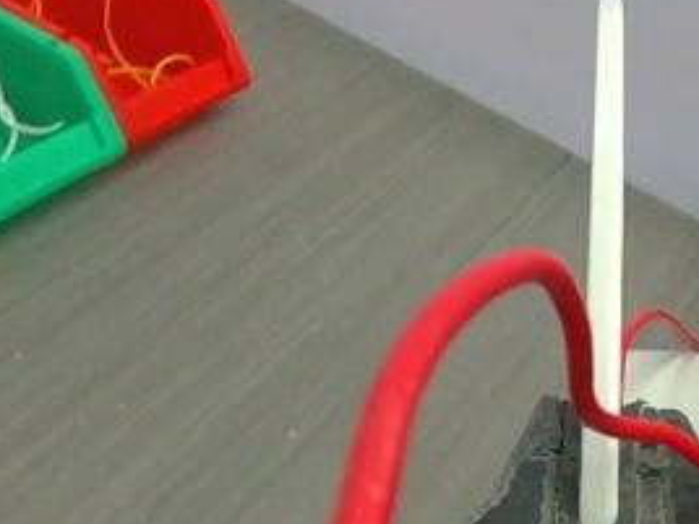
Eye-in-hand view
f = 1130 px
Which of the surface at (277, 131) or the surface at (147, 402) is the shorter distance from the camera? The surface at (147, 402)
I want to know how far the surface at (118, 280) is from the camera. 73.0 centimeters
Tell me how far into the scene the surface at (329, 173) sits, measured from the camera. 84.0 centimeters
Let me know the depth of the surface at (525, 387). 70.7 centimeters
